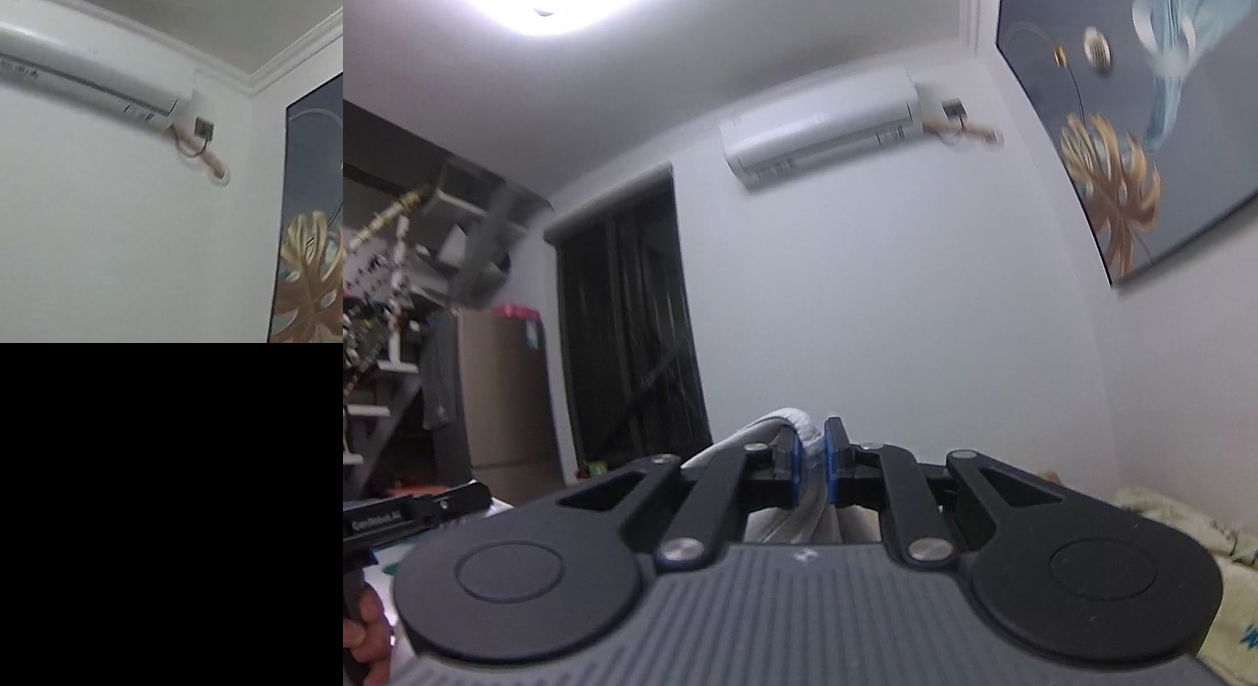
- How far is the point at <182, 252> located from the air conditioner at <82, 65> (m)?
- About 0.81 m.
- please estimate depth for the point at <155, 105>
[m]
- About 1.87 m.
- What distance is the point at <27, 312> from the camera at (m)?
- About 1.46 m.
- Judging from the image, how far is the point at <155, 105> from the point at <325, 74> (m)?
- About 0.69 m.
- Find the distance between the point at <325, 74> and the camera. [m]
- About 1.80 m.
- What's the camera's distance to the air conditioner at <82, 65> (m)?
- About 1.71 m.
